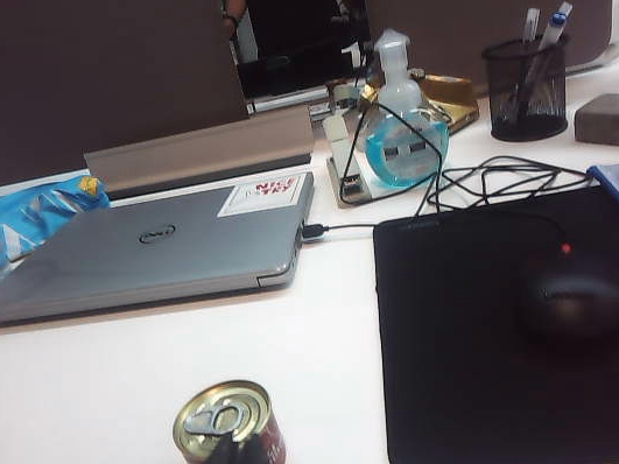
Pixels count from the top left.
Operator: What's the camera depth reading for the mouse at pixel (572, 295) in m?
Robot: 0.311
Operator: Check: the surface at (415, 351) nearer than 0.2 m to camera?
Robot: No
Operator: Tell which is farther away: the surface at (61, 211) or the surface at (385, 288).
Robot: surface at (61, 211)
Operator: Which has more distance from the camera: the surface at (399, 363) or the surface at (173, 120)?
Robot: surface at (173, 120)
Operator: For this image, determine the depth of the surface at (220, 262). Give it in m.
Robot: 0.465
